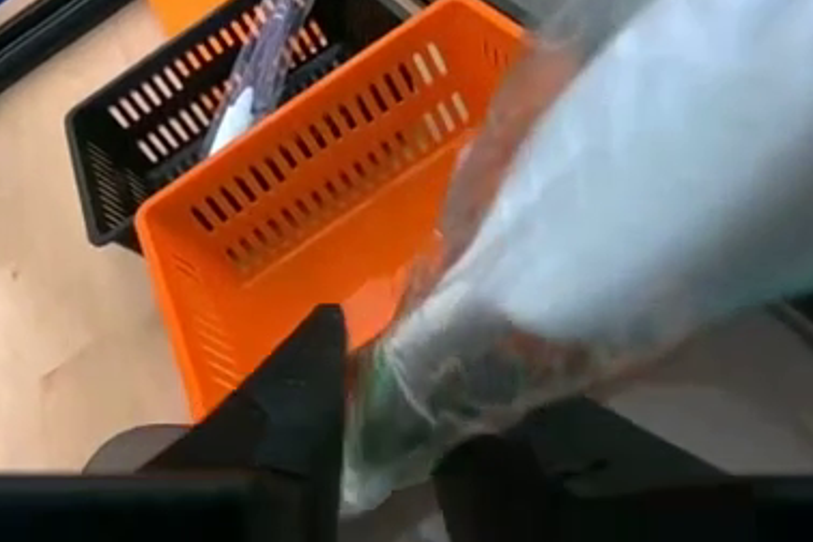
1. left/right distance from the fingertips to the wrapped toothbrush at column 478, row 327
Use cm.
Around 0.7 cm right.
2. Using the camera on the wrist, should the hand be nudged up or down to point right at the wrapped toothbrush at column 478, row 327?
Looks like up.
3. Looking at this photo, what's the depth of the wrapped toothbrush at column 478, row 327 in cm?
About 7.1 cm.
